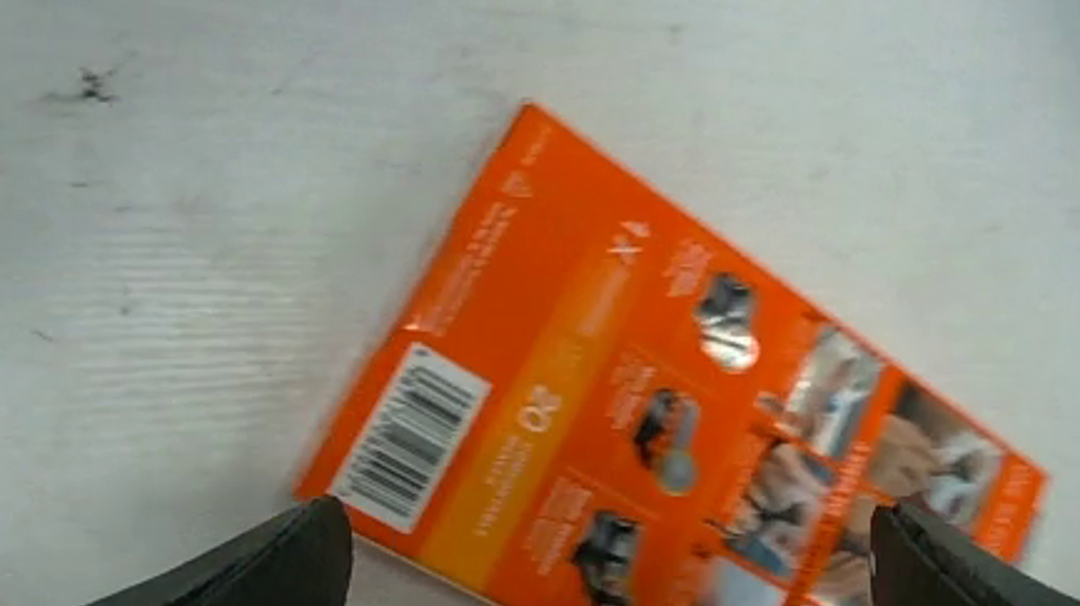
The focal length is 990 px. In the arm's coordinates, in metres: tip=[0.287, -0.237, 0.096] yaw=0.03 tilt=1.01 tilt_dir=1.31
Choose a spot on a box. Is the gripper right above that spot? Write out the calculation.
Box: at (604, 427)
Going straight down, the gripper lands at: (506, 504)
Gap right in the image ≈ 0.022 m
Gap up in the image ≈ 0.016 m
Image right, in the arm's axes = (cos(yaw), sin(yaw)) = (cos(0.03), sin(0.03)) = (1.000, 0.030)
Image up, in the arm's axes = (-sin(yaw), cos(yaw)) = (-0.030, 1.000)
Move = gap right × image right + gap up × image up = 0.022 × (1.000, 0.030) + 0.016 × (-0.030, 1.000) = (0.022, 0.017) m
Goal = tip + move = (0.287, -0.237) + (0.022, 0.017) = (0.309, -0.220) m
Distance to move = √(0.022² + 0.017²) = 0.028 m
Lined up (within 0.02 m)? 0.028 ≥ 0.02, so no
